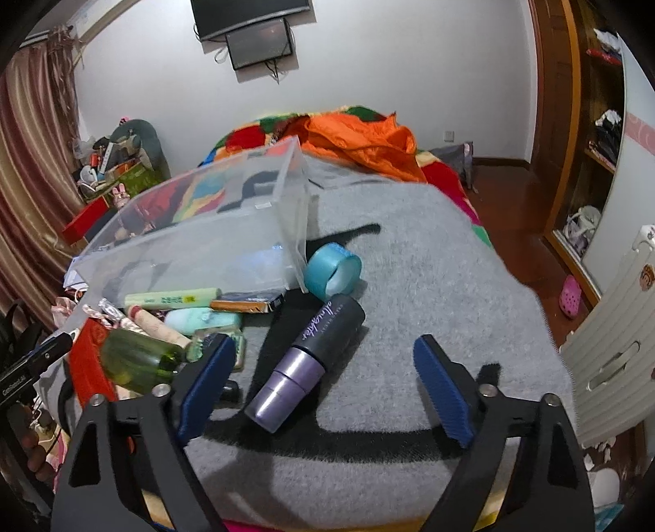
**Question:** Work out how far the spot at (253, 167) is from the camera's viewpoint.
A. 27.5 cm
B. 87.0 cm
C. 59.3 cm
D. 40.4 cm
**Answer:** A

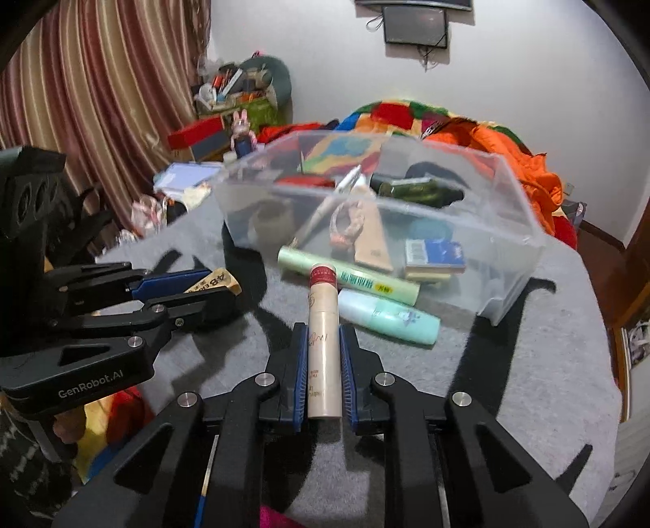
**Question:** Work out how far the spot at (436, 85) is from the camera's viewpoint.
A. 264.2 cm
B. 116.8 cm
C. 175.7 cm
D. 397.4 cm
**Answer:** B

